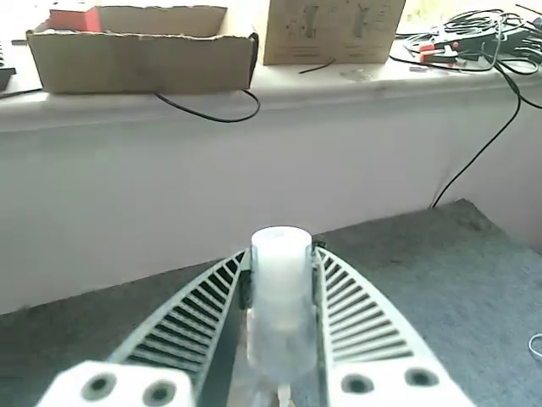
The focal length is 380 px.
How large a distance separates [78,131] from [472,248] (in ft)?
1.951

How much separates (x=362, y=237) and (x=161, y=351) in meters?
0.569

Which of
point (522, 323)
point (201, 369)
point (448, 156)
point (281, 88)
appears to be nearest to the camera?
point (201, 369)

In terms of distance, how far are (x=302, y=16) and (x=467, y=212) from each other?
47.9 centimetres

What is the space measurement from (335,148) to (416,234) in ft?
0.755

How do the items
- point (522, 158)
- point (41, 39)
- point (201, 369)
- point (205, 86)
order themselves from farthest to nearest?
point (522, 158) > point (205, 86) > point (41, 39) > point (201, 369)

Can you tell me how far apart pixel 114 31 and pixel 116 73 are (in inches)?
3.91

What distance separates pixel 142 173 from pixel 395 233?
0.421m

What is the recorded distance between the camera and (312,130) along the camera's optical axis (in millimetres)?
500

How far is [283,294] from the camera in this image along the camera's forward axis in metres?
0.127

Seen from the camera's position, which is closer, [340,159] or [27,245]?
[27,245]

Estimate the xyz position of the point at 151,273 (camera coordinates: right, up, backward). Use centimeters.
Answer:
(-16.1, -9.4, -51.8)

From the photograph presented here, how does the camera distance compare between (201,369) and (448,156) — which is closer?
(201,369)

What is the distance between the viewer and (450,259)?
60.1cm

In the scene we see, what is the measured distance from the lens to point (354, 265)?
1.876 feet

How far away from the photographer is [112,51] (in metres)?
0.315

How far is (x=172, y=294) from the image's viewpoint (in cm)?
50.1

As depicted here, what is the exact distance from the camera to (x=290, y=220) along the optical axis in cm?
57.9

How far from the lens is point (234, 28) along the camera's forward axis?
0.395 metres

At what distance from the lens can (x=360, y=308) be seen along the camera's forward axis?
0.323ft

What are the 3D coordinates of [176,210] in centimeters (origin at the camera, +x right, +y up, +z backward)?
(-11.8, -0.9, -47.9)

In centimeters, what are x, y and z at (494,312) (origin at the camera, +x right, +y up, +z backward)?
(30.2, -14.7, -51.8)

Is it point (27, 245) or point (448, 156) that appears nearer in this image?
point (27, 245)
